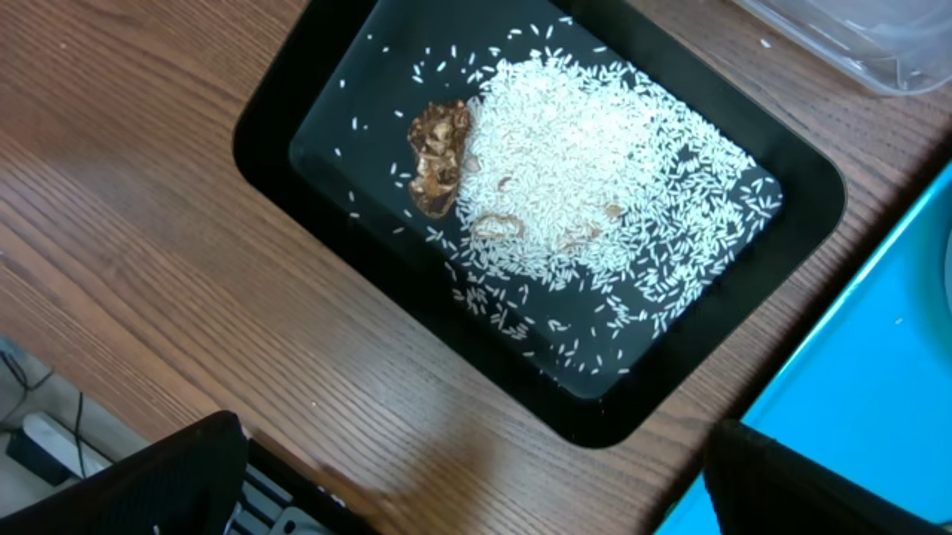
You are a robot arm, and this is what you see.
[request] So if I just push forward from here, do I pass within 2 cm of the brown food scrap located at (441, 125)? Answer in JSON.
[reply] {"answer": false}
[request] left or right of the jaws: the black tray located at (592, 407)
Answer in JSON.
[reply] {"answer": "right"}
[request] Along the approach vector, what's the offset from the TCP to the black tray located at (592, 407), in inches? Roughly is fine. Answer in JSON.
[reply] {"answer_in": 6}
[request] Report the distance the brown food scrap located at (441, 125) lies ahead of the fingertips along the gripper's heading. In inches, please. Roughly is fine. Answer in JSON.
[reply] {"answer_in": 7}
